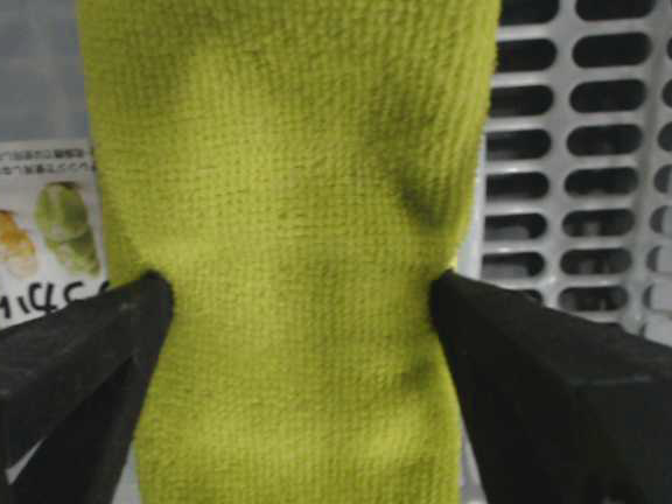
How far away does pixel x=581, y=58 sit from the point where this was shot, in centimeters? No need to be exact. 23 centimeters.
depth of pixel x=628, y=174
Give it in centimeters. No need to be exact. 24 centimeters.
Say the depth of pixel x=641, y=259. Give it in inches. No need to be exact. 10 inches.
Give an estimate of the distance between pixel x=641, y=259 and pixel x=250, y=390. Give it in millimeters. 152 millimeters.
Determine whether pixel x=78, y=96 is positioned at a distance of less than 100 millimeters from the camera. No.
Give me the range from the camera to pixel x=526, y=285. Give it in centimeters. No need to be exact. 25 centimeters.
